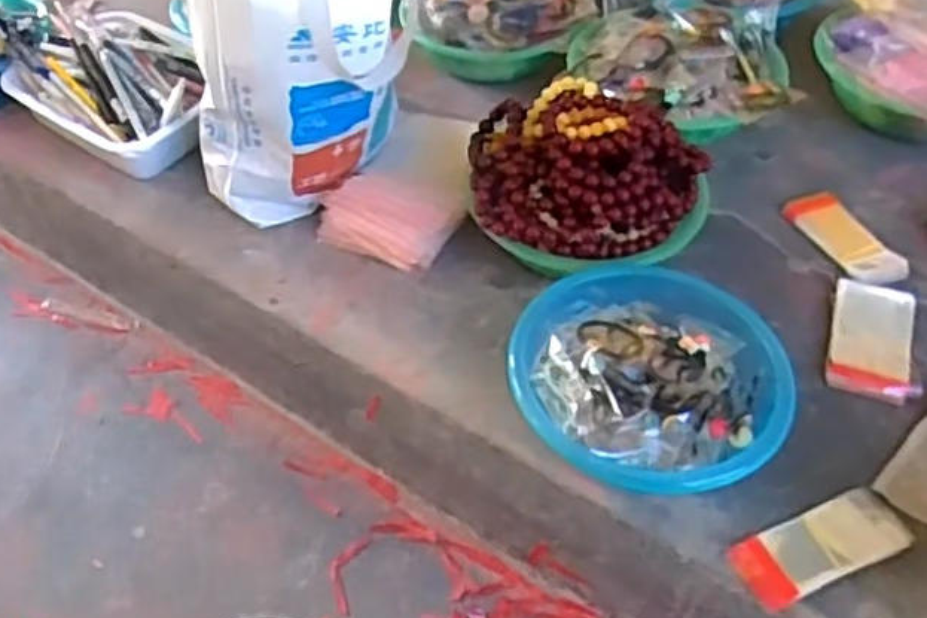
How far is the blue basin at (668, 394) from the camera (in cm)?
80.4
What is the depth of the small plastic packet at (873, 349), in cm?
85.1
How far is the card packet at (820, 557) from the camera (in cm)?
71.7
